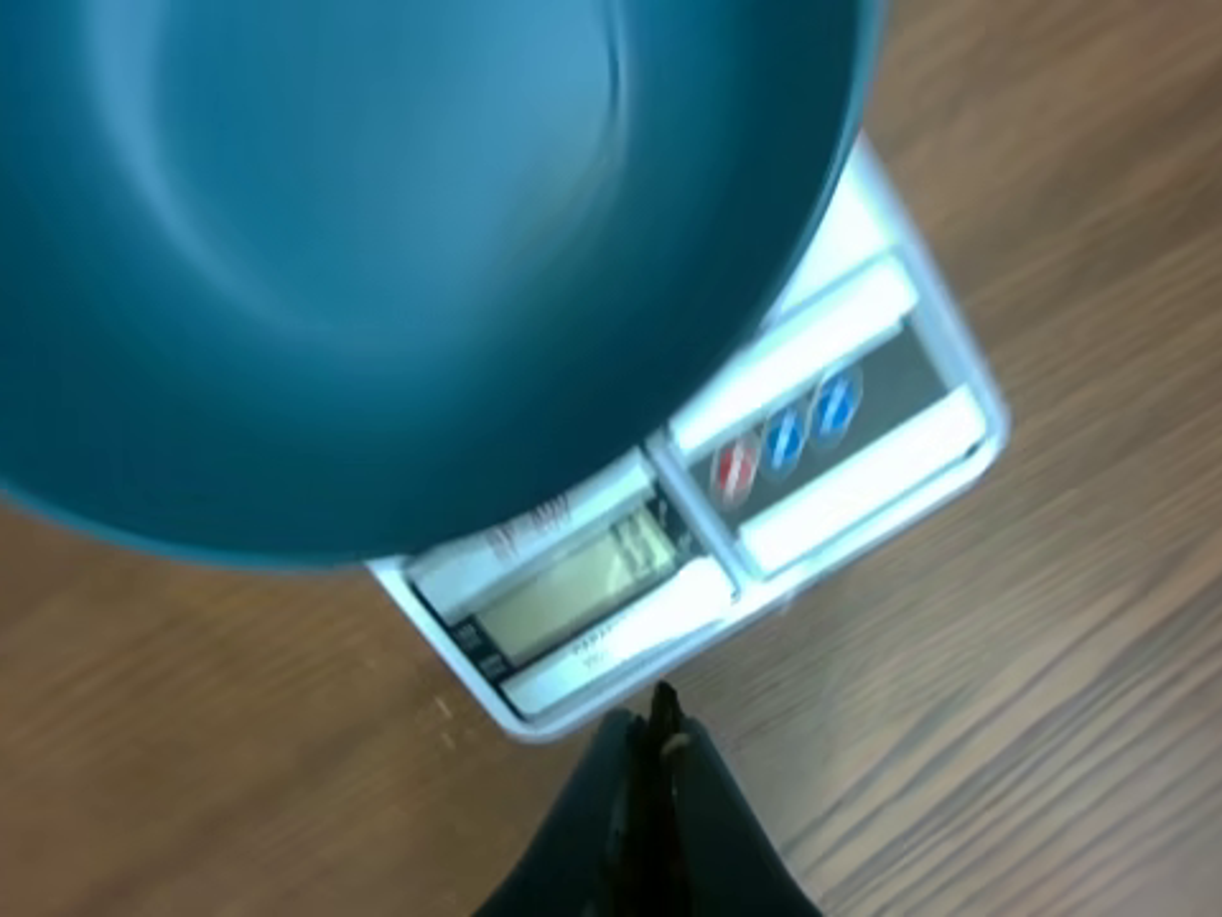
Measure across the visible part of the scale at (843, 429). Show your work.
True size ≈ 15.6 cm
Opposite edges: (473, 694), (943, 288)
Size in the image = sqrt((943 - 473)^2 + (694 - 288)^2) = 621 px
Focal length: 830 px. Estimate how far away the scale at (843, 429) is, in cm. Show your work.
Depth = focal length * true size / size in the image = 830 * 15.6 / 621 = 20.9 cm
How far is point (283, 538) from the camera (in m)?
0.134
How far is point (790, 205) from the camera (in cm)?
12.1
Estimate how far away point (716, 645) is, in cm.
23.2
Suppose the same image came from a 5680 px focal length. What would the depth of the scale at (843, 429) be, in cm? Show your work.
Depth = focal length * true size / size in the image = 5680 * 15.6 / 621 = 142.7 cm
